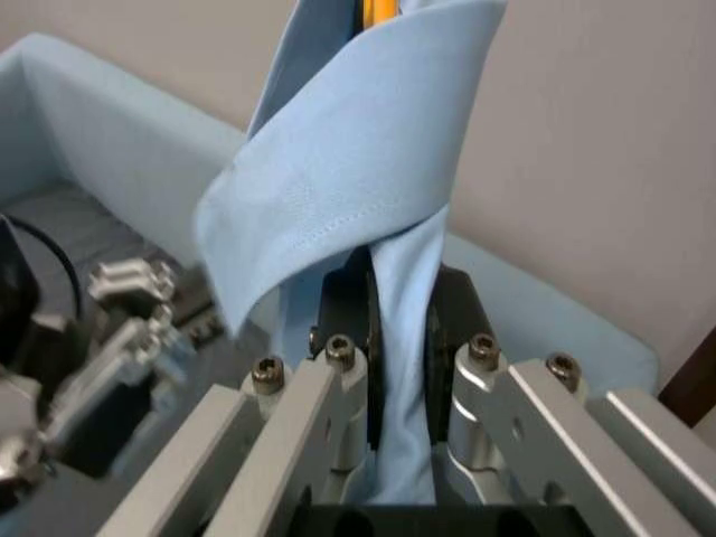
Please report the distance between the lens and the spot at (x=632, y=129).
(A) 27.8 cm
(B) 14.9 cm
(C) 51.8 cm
(C) 51.8 cm
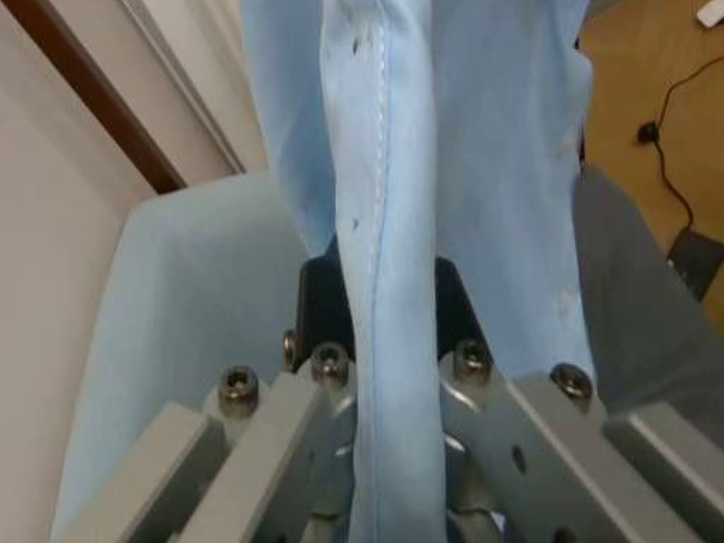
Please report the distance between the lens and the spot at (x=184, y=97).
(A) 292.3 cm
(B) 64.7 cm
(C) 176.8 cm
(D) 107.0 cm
(D) 107.0 cm
